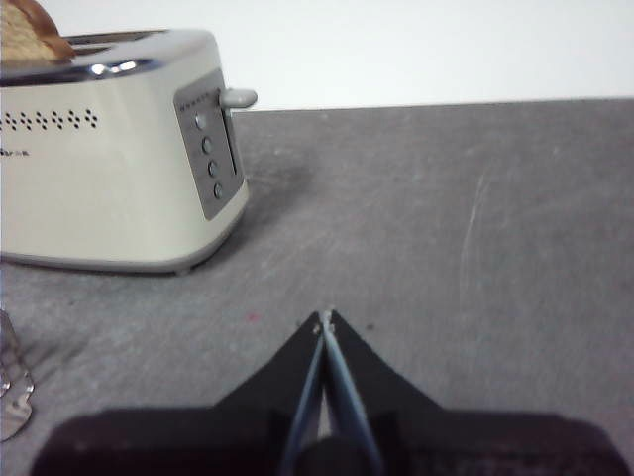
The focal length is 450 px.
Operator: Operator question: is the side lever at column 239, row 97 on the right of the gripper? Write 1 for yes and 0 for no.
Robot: 0
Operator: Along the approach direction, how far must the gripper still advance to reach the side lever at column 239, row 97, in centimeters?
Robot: 29 cm
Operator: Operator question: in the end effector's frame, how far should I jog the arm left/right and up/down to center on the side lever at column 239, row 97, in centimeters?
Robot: left 7 cm, then up 4 cm
